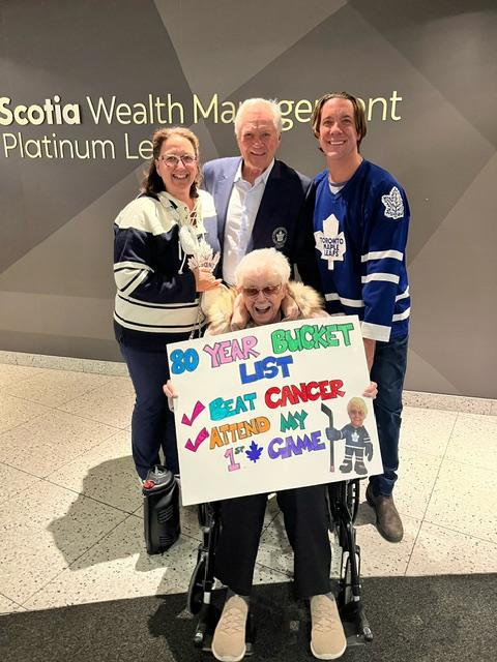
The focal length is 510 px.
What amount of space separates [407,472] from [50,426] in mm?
2161

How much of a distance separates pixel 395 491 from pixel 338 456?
3.67ft

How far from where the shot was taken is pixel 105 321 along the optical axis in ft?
13.1

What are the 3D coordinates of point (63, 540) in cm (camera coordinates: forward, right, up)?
(221, -80, -91)

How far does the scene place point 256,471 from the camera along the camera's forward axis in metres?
1.58

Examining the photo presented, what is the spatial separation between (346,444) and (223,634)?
0.73m

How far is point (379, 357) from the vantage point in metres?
2.10

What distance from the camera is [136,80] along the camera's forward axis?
11.2 ft

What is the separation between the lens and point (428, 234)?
10.4 ft

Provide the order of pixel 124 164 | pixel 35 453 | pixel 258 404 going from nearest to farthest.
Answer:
pixel 258 404 → pixel 35 453 → pixel 124 164

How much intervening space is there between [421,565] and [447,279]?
180cm

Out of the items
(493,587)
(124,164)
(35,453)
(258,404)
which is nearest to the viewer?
(258,404)

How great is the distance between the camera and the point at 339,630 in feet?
5.36

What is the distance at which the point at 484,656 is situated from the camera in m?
1.63

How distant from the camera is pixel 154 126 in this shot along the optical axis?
3482 mm

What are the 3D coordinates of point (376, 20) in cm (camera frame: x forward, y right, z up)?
(290, 73, 177)

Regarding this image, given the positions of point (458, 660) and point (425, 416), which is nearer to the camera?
point (458, 660)

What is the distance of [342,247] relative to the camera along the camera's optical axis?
1.96 m

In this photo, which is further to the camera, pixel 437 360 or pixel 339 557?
pixel 437 360

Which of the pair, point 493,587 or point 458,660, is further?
point 493,587

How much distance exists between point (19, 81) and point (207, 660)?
3.84 metres

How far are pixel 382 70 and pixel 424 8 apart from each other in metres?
0.36

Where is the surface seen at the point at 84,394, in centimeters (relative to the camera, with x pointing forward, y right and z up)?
(369, -119, -46)
